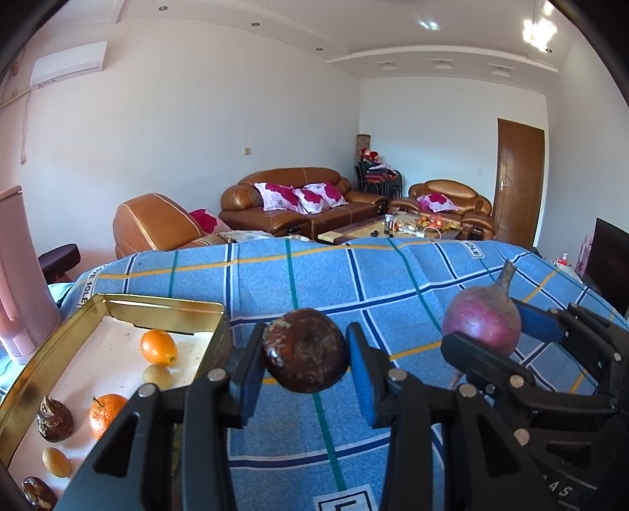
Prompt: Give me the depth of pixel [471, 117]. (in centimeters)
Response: 262.5 centimeters or so.

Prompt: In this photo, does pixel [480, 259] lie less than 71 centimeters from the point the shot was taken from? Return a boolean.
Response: True

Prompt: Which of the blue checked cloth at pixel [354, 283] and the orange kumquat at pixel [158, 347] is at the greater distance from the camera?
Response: That would be the blue checked cloth.

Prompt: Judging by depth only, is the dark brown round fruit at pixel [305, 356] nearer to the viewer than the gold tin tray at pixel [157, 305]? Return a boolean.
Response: True

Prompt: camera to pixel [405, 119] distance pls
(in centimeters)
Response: Close to 335.5 centimeters.

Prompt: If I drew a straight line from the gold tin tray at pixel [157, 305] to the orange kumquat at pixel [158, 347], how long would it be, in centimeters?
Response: I get 6.2 centimeters.

